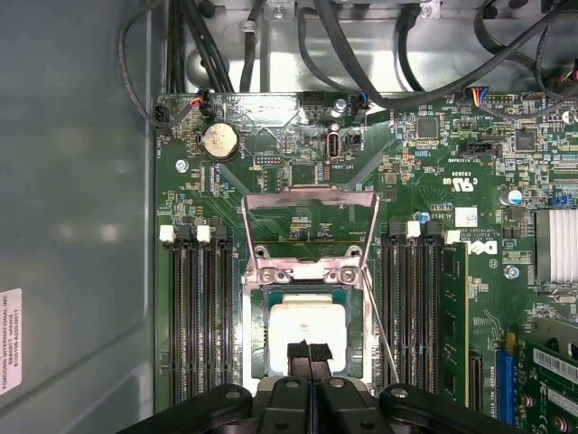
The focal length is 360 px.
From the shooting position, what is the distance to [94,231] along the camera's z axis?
0.16 m

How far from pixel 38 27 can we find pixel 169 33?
5.05 inches

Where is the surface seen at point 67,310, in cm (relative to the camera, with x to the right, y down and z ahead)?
(-8.6, 3.4, 13.7)

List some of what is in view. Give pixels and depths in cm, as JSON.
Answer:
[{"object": "cpu", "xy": [307, 324], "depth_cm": 20.5}]

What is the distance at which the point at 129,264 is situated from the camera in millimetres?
189

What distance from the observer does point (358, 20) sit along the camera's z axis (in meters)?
0.23

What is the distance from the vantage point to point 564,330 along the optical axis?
0.550ft

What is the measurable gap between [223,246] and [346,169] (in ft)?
0.28

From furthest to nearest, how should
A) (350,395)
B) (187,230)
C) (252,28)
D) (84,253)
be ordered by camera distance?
(252,28)
(187,230)
(84,253)
(350,395)

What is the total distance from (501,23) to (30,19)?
0.26 m

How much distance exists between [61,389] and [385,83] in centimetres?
23.3

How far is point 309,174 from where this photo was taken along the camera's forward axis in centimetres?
21.6

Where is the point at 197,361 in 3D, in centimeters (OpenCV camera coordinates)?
(-5.5, 8.4, 21.3)

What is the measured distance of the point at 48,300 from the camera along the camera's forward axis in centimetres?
12.6

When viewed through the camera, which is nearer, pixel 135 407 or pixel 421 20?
pixel 135 407

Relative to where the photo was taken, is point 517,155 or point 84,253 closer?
point 84,253

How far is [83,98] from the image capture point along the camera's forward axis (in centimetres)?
14.7

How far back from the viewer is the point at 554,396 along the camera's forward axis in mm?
170
